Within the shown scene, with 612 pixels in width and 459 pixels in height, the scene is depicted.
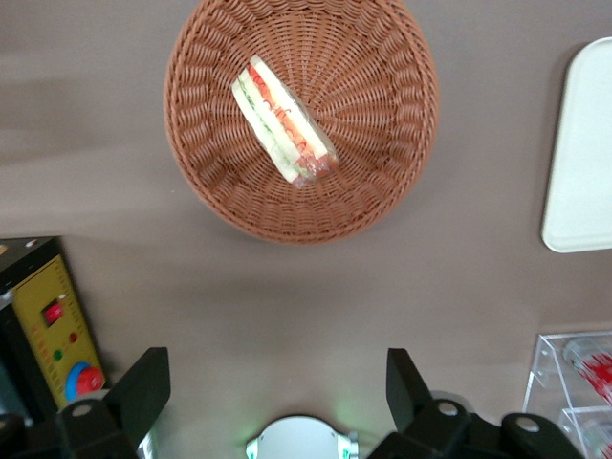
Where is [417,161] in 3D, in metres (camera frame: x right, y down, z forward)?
(0.121, -0.082, 0.414)

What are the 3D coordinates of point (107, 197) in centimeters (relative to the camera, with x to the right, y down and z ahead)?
(-26.7, -4.9, 49.0)

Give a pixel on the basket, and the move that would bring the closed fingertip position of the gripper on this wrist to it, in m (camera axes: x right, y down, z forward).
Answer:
[382,172], offset (0.103, -0.128, 0.292)

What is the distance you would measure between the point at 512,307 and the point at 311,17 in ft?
1.606

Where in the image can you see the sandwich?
(284, 120)

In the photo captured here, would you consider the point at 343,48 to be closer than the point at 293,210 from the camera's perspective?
Yes

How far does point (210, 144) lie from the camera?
44.8 centimetres

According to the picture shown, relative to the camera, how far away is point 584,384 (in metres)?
0.611

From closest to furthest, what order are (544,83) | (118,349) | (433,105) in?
(433,105)
(544,83)
(118,349)

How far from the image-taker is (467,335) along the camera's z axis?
0.581m

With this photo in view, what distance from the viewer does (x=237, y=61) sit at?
0.419 meters

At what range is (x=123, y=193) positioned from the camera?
48.7 cm

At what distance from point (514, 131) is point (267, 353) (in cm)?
47.3

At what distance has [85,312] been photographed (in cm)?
56.1

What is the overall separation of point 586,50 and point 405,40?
8.70 inches

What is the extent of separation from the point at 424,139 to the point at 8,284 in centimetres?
49.3

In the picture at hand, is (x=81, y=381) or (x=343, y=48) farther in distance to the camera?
(x=81, y=381)

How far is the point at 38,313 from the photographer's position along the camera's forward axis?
459 millimetres

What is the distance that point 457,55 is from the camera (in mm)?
424
